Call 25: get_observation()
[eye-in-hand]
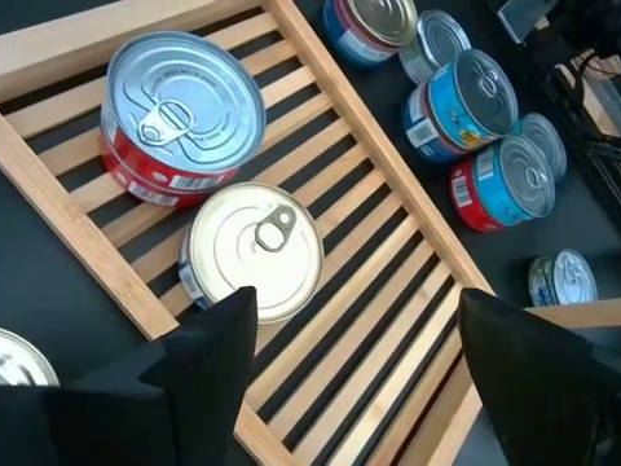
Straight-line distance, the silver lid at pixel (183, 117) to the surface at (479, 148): 0.287 metres.
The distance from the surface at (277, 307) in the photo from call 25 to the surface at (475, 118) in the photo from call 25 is 0.248 metres.
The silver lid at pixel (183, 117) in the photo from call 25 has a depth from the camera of 0.231 metres.
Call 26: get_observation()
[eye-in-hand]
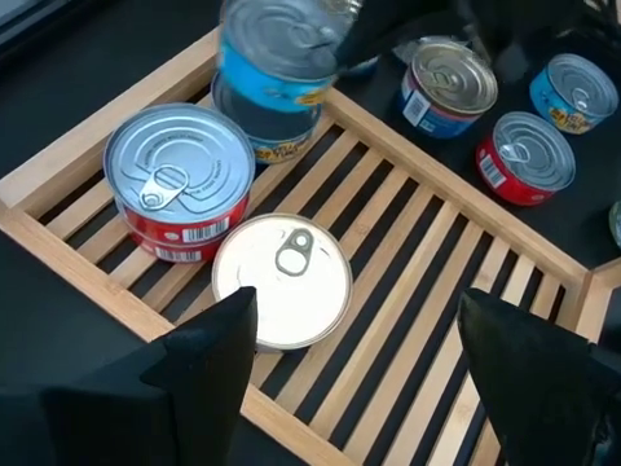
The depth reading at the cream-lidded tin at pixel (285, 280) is 0.258 metres.
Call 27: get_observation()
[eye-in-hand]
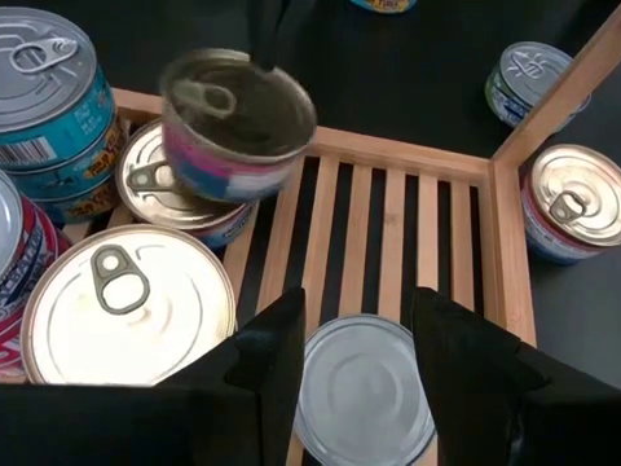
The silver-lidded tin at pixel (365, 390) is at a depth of 0.223 metres.
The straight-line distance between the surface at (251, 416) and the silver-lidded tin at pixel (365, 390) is 0.174 metres.
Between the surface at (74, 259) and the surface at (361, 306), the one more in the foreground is the surface at (74, 259).
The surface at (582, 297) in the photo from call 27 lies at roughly 0.308 metres from the camera.
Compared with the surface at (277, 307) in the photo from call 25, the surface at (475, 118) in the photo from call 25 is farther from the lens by 0.113 metres.
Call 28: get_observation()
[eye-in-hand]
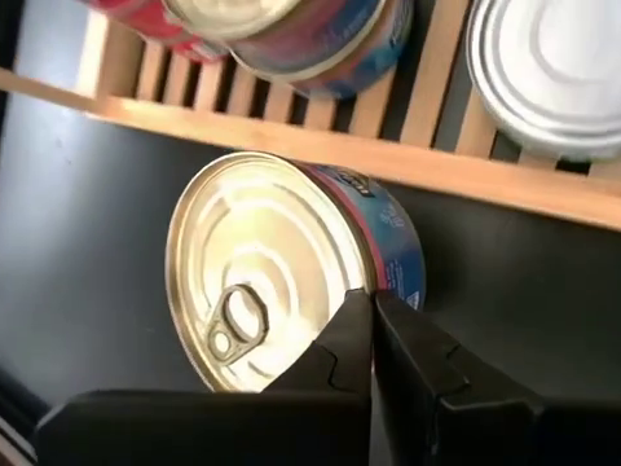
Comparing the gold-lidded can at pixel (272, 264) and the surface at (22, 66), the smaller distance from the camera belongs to the gold-lidded can at pixel (272, 264).
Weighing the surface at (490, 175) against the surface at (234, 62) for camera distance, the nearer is the surface at (490, 175).
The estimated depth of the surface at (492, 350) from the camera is 0.182 metres.
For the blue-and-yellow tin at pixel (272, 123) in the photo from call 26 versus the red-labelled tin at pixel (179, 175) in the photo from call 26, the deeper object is the blue-and-yellow tin.
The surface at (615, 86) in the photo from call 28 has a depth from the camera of 0.131 metres.
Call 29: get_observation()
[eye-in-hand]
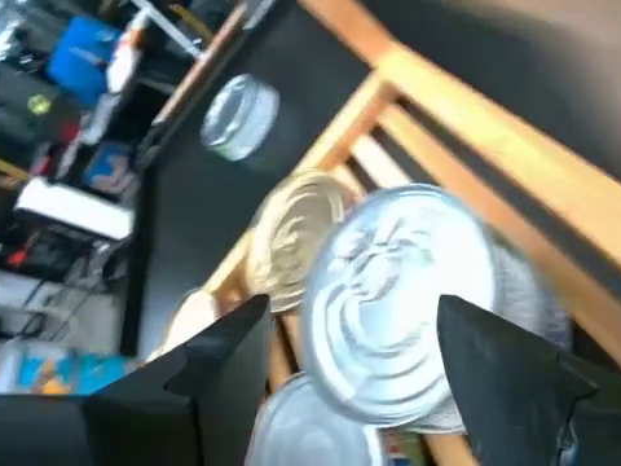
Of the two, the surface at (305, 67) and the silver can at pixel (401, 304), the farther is the surface at (305, 67).
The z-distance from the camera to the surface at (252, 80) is 0.416 metres.
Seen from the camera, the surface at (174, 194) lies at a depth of 0.550 metres.
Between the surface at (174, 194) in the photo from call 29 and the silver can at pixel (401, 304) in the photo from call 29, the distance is 0.467 metres.
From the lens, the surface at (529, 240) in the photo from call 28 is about 0.175 metres away.
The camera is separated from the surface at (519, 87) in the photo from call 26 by 0.463 metres.
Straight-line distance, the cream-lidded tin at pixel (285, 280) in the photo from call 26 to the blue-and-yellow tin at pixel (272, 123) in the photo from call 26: 0.114 metres.
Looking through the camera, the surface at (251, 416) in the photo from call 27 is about 0.063 metres away.
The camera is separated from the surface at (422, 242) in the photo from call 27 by 0.307 metres.
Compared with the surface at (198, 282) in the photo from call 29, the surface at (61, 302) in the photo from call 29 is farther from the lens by 3.765 metres.
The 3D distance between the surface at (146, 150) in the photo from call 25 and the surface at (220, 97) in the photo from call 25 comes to 0.056 metres.
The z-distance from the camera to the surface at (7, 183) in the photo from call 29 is 2.040 metres.
